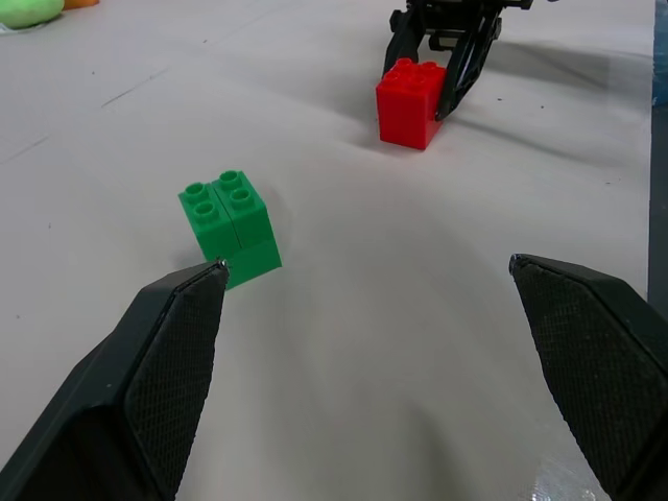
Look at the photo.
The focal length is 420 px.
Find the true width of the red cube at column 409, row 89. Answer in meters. 0.03 meters
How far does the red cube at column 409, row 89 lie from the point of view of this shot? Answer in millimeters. 230 millimeters
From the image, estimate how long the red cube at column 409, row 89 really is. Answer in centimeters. 5 centimeters
